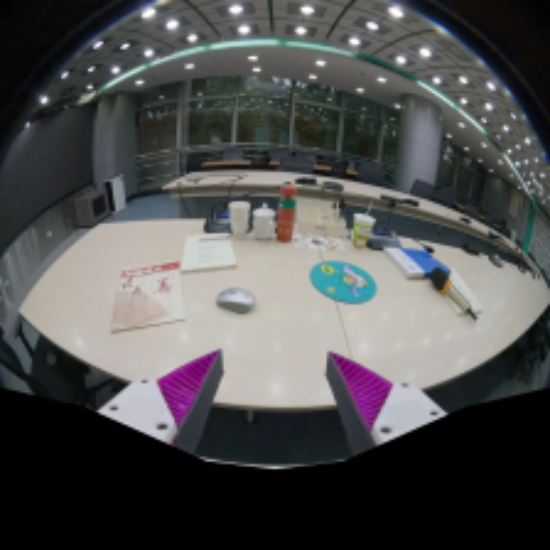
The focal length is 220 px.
Relative to the camera, is the spot at column 214, row 428 nearer than the spot at column 170, row 214? Yes or no? Answer: Yes
Relative to the camera, is the spot at column 349, row 293 nearer than the spot at column 342, row 266? Yes or no? Answer: Yes
Relative to the camera, is the spot at column 209, row 327 nearer than the spot at column 310, row 101? Yes or no? Answer: Yes
Estimate depth: the spot at column 295, row 322. Roughly is fine. Answer: Somewhere near 501 mm.
